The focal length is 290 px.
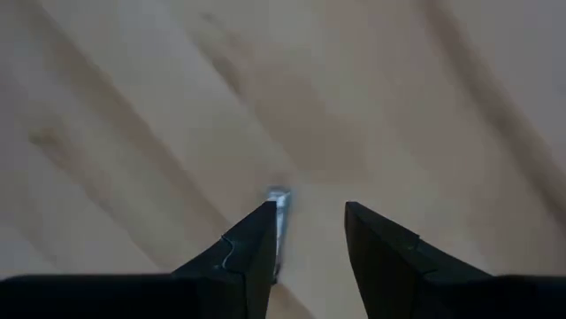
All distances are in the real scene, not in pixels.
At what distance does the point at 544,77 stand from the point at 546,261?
0.10m

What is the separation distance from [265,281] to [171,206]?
90mm

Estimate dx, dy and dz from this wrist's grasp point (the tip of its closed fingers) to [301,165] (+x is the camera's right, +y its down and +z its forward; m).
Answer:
(-0.003, -0.016, 0.033)

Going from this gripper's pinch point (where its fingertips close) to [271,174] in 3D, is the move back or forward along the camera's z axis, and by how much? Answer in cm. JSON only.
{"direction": "forward", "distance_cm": 3.5}

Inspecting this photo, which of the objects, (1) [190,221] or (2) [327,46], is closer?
(2) [327,46]

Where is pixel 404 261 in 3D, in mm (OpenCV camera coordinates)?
(27, 23, 65)

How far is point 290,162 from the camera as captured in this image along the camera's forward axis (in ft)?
0.47

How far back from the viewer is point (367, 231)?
8.5cm

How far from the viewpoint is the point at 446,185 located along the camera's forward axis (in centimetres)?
14.3

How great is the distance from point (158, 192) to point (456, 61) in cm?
15.7

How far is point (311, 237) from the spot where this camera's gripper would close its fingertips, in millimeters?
48

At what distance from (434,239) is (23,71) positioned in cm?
22.0

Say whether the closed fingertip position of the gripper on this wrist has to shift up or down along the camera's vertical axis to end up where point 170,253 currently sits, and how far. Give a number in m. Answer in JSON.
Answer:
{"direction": "down", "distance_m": 0.032}

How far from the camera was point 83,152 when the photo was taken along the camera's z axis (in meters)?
0.14

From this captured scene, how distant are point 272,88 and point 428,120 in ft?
0.25

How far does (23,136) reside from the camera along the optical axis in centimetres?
14.2

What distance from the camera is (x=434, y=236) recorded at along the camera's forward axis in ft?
0.49

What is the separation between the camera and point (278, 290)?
0.16 m

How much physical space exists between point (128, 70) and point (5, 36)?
57mm

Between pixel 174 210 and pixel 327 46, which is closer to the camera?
pixel 327 46

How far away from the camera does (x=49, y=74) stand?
135 millimetres

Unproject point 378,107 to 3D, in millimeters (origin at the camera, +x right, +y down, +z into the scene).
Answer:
(44, -25, 135)

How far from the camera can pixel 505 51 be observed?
0.13 metres

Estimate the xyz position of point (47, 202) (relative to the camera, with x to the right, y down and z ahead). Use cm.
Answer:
(-12.6, 2.2, 15.1)
